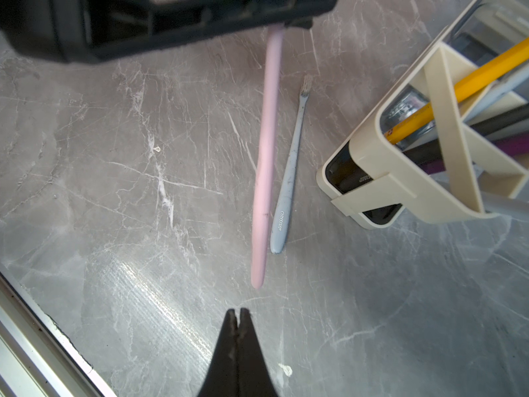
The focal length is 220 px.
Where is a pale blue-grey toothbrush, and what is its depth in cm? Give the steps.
Pixel: (285, 200)
Edges: (275, 253), (306, 75)
Size in the image = sqrt((306 - 275)^2 + (253 - 75)^2) = 181 px
True size: about 19.2 cm
Distance from the camera = focal length * true size / size in the image = 220 * 19.2 / 181 = 23.3 cm
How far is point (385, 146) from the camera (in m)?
0.127
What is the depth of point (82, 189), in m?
0.253
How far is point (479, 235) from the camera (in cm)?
21.9
